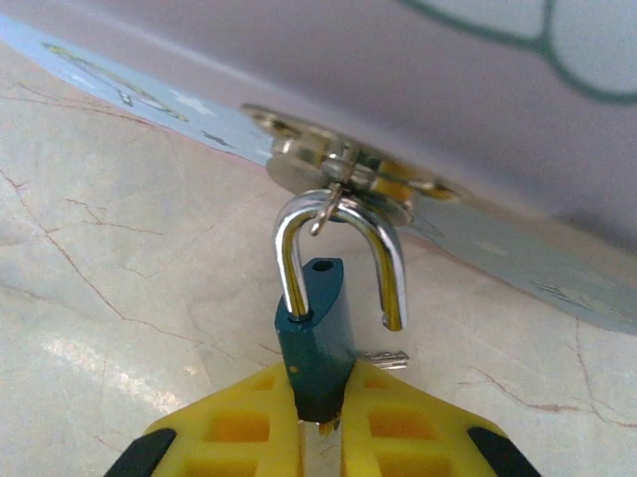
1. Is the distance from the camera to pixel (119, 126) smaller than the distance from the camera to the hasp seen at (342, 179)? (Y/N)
N
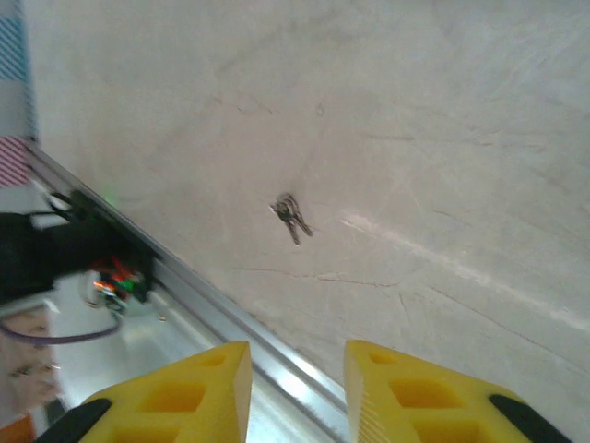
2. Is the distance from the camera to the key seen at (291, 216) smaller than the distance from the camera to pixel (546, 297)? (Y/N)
N
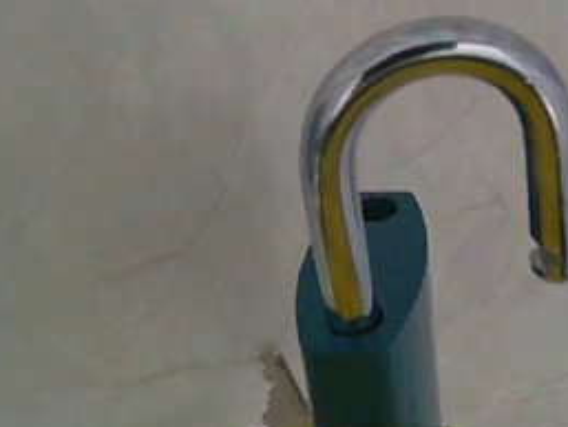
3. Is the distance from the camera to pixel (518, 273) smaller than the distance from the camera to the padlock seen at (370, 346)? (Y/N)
N
